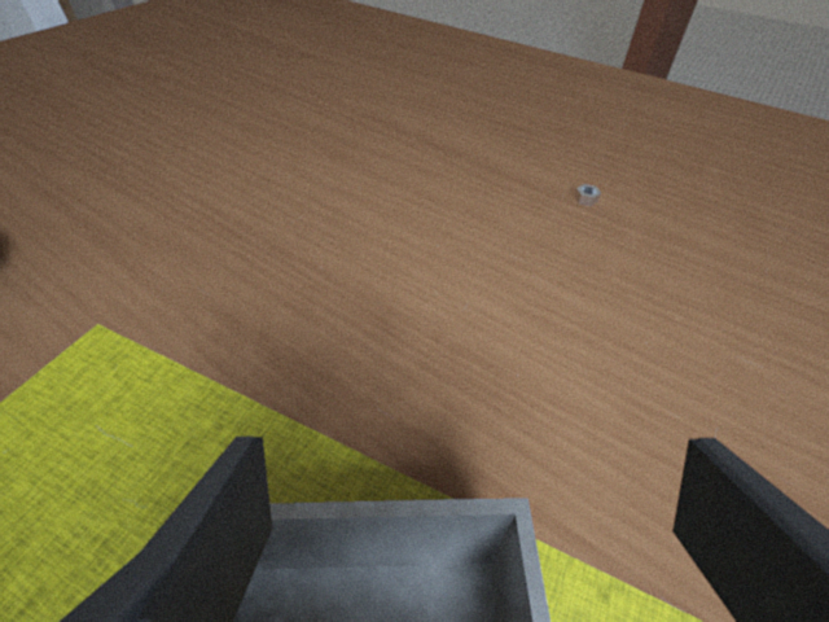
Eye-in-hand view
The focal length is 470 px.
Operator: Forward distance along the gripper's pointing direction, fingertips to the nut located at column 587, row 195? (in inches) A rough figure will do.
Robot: The forward offset of the nut located at column 587, row 195 from the gripper's fingertips along the tool axis is 14 inches.
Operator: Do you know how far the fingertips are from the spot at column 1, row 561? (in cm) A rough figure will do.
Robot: From the end effector fingertips to the spot at column 1, row 561 it is 27 centimetres.
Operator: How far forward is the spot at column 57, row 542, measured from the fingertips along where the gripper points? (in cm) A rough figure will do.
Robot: The along-axis distance from the fingertips to the spot at column 57, row 542 works out to 11 centimetres.
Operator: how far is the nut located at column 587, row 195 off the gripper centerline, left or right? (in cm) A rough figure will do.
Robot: The left/right displacement of the nut located at column 587, row 195 relative to the tool tip is 14 centimetres to the right.
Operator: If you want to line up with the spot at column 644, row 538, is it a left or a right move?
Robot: Relative to the end effector, the spot at column 644, row 538 falls on the right.
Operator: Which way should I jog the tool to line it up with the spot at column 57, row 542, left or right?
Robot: In the photo, the spot at column 57, row 542 is found to the left of the gripper.
